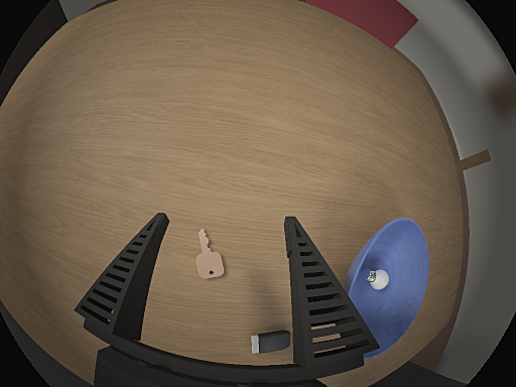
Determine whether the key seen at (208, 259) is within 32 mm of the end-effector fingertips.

No

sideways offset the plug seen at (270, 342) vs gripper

About 3.3 cm right, I think.

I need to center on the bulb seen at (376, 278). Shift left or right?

Right, no doubt.

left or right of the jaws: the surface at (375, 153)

The answer is right.

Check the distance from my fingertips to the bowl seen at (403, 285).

Close to 26.8 cm.

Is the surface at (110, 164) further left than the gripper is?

Yes

